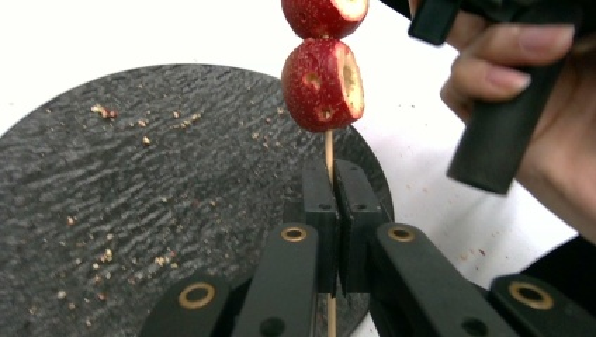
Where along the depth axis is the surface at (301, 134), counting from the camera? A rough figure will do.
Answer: Around 217 mm.
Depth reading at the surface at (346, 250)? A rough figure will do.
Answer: Around 79 mm.
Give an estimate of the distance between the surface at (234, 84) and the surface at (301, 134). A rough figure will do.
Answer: Around 65 mm.
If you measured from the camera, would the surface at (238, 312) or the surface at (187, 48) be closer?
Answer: The surface at (238, 312).
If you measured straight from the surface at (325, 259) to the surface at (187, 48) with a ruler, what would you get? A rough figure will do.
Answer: Around 265 mm.
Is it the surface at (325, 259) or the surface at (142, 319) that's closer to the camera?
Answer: The surface at (325, 259).
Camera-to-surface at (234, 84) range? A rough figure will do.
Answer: Around 229 mm.
